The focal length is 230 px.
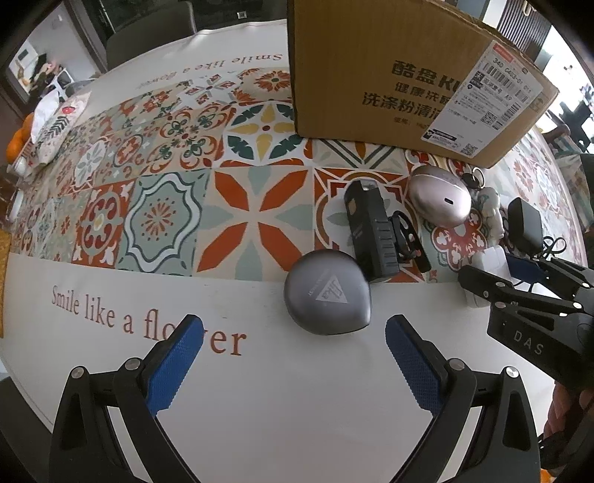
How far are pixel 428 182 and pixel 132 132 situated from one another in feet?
1.157

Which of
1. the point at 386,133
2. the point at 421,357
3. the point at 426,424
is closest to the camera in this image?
the point at 421,357

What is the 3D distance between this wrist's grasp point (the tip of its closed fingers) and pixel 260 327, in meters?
0.038

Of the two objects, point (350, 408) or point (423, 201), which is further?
point (423, 201)

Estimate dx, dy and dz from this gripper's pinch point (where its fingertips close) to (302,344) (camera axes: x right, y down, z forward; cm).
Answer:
(0.6, 2.9, 1.9)

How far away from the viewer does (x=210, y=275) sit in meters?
0.165

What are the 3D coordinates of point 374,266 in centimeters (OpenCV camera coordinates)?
(5.0, 0.9, 13.7)

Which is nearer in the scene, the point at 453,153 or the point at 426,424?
the point at 426,424

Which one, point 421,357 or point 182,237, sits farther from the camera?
point 182,237

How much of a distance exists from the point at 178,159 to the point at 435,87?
241 millimetres

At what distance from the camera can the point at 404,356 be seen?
3.41 inches

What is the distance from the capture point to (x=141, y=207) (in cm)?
18.6

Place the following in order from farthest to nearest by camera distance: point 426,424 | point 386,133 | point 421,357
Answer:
point 386,133 → point 426,424 → point 421,357

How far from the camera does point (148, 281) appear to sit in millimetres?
165

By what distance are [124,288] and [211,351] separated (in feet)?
0.338

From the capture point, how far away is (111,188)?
196 mm

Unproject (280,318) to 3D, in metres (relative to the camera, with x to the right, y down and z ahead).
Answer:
(-0.010, 0.046, 0.155)

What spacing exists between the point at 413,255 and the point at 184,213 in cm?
19.0

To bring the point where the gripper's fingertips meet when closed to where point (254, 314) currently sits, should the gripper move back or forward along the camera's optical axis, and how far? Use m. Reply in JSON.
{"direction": "forward", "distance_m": 0.026}

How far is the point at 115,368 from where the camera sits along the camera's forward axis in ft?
0.469

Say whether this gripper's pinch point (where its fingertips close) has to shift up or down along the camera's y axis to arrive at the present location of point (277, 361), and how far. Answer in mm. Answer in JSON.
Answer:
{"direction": "down", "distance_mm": 41}

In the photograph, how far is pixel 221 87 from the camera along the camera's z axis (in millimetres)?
234

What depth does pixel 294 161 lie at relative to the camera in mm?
191

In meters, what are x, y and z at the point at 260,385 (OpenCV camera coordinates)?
(-0.024, 0.094, 0.142)

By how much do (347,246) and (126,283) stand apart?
19.5 centimetres

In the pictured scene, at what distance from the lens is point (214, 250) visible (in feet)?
0.560

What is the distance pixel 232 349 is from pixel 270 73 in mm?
326
